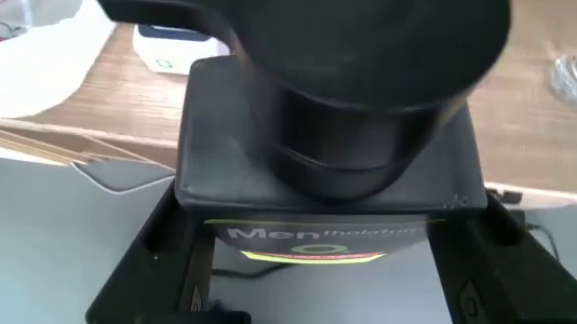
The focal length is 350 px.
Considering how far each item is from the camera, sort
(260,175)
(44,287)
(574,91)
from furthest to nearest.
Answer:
1. (44,287)
2. (574,91)
3. (260,175)

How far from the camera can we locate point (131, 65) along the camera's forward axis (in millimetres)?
423

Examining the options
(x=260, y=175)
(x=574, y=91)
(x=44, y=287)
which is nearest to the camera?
(x=260, y=175)

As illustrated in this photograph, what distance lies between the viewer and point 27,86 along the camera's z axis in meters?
0.39

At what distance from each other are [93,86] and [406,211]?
1.454ft

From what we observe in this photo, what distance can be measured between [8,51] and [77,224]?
0.87m

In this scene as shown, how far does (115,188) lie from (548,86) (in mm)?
1095

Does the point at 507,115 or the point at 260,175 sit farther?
the point at 507,115

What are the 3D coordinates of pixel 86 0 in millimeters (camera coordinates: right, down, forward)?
(-238, -191, 407)

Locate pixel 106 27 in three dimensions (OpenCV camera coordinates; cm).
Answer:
(-22.2, -16.4, 42.2)

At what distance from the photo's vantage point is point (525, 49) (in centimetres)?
40.5

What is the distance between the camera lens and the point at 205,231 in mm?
93

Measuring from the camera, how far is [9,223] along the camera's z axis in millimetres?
1090

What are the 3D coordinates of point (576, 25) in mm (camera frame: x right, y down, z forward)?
(332, -158, 407)

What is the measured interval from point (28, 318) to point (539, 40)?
1.36m

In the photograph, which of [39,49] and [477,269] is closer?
[477,269]

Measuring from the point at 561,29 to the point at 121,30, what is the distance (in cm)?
52.3

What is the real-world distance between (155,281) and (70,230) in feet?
3.94

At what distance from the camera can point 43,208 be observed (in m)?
1.09

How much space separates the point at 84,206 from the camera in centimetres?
108.2

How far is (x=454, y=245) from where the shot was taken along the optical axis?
0.09 m

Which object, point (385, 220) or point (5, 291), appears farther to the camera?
point (5, 291)

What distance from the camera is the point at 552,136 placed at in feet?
1.26
